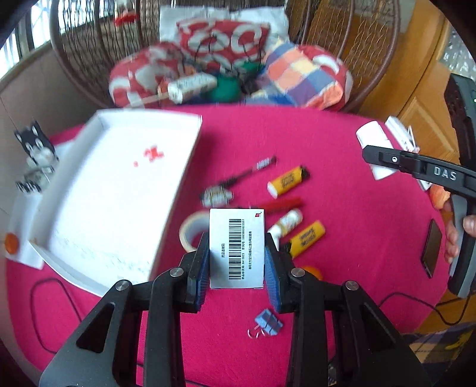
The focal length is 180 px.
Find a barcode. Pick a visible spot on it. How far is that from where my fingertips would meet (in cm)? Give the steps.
Where the fingertips would meet: pixel (235, 242), depth ~ 13.1 cm
Barcode: pixel (236, 248), depth ~ 10.2 cm
Ahead = object depth - fingertip depth = 10.2 - 13.1 = -2.9 cm
Right of the fingertips ~ 0.1 cm
Down from the fingertips ~ -0.4 cm
Straight-line distance = sqrt(ahead**2 + right**2 + down**2) = sqrt((-2.9)**2 + 0.1**2 + (-0.4)**2) = 2.9 cm
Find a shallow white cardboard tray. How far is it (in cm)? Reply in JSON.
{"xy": [118, 196], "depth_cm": 24.6}
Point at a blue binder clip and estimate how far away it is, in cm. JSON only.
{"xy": [267, 323], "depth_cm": 18.0}
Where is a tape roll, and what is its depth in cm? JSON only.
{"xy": [193, 229], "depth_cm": 20.8}
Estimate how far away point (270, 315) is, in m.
0.19
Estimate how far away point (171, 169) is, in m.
0.28
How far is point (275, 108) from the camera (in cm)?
39.1
